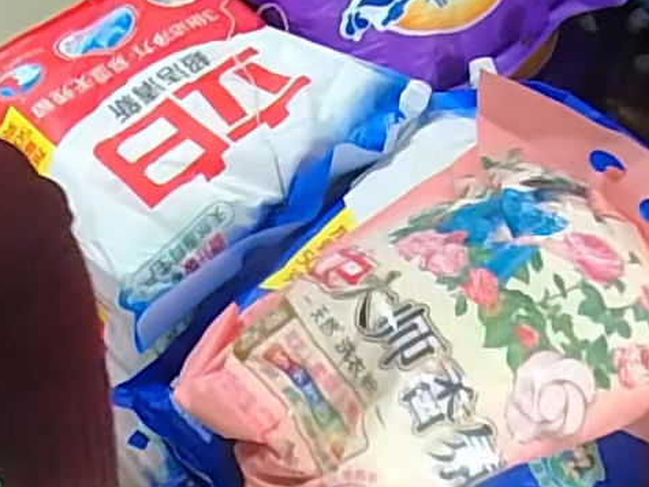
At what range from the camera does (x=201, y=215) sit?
663 mm

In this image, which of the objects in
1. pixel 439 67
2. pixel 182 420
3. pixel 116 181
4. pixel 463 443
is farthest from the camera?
pixel 439 67

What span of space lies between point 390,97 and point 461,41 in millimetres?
108

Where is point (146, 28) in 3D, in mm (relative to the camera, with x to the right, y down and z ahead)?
(-182, -221, 765)

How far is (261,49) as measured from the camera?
2.480 ft

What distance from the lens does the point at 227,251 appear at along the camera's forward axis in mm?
639

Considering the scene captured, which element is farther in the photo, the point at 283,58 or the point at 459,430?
the point at 283,58

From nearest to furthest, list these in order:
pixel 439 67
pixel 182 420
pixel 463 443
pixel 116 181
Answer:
pixel 463 443, pixel 182 420, pixel 116 181, pixel 439 67

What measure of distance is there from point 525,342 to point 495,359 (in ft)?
0.067

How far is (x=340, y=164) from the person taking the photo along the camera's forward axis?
67.3 cm

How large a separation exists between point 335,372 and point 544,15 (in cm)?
48.3

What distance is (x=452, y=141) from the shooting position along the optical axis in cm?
68.2

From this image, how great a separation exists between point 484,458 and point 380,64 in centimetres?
43.7

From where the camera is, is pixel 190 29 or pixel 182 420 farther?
pixel 190 29

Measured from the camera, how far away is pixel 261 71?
2.422 ft

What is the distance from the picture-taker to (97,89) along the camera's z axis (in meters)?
0.714

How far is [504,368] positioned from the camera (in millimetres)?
436

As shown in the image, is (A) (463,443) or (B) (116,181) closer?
(A) (463,443)

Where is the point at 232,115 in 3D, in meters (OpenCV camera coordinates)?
(-0.086, -0.122, 0.714)

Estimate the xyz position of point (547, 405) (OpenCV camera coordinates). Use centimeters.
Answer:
(12.5, 8.9, 44.1)

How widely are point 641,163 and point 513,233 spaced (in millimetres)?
126

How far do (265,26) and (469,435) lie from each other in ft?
1.643

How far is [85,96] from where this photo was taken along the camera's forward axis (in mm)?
713
